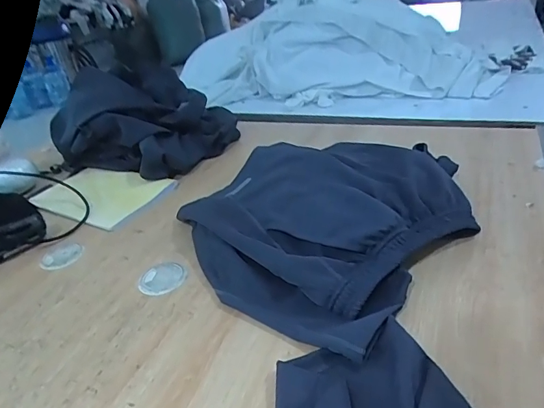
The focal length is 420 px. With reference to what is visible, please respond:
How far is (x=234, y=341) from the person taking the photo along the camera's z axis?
47.9 centimetres

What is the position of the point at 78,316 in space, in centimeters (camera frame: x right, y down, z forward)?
(-25.1, 14.5, 54.6)

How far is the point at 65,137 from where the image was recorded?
86.2 cm

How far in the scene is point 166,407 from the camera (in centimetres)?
41.9

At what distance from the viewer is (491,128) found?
873 mm

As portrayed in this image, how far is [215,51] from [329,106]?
21.34 inches

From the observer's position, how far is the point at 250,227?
587 mm

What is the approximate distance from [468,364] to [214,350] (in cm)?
26.2

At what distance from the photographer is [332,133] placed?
1.01 metres

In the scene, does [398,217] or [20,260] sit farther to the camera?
[20,260]

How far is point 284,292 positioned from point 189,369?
0.14 meters

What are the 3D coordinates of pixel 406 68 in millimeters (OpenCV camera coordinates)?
(370, -373, 1158)

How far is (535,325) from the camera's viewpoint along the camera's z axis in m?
0.45

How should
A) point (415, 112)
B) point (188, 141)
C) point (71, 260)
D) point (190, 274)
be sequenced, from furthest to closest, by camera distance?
point (415, 112)
point (188, 141)
point (71, 260)
point (190, 274)

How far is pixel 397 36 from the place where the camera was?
45.30 inches

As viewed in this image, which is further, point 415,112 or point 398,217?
point 415,112

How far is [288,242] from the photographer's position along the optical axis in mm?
558

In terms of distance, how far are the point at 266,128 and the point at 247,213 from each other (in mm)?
492

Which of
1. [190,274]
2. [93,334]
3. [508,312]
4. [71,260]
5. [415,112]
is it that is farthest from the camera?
[415,112]

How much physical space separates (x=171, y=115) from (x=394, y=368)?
0.70 m

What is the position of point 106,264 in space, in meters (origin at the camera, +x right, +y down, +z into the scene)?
(-0.252, 0.092, 0.641)

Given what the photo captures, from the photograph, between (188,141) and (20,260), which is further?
(188,141)

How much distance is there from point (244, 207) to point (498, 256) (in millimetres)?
348
